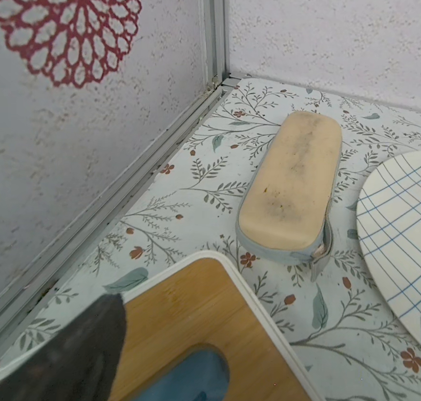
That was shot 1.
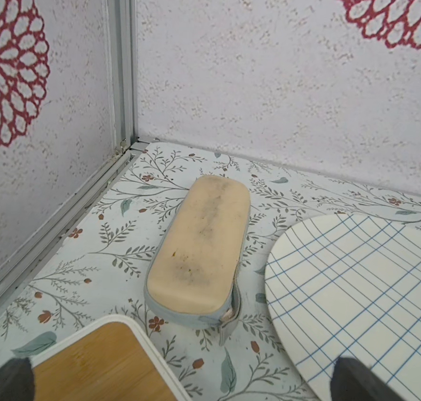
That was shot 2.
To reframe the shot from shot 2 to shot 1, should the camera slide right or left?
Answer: left
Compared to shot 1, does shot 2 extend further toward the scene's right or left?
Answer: right
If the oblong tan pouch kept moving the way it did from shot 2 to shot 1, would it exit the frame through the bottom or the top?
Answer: the top
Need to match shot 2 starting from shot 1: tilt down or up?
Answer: up
